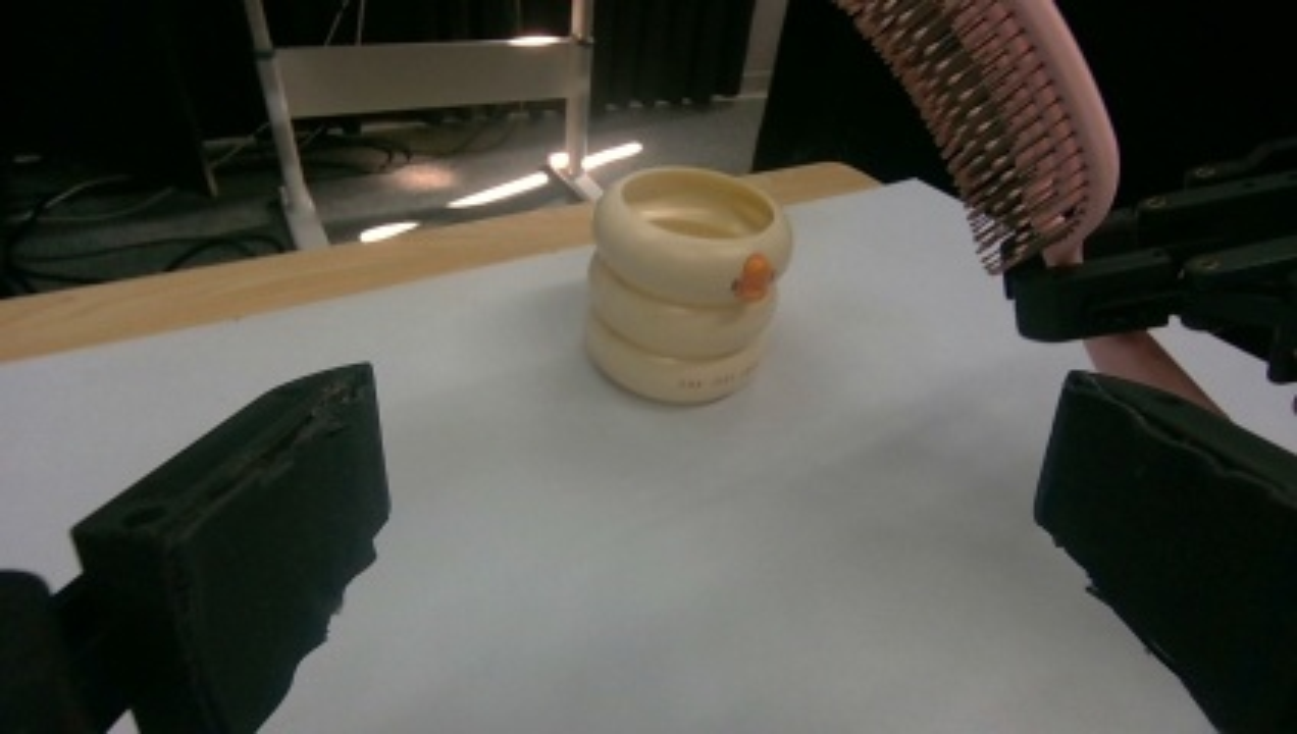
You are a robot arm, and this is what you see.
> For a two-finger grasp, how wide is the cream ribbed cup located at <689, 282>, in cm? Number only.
9.6
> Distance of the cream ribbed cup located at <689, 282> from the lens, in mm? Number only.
308
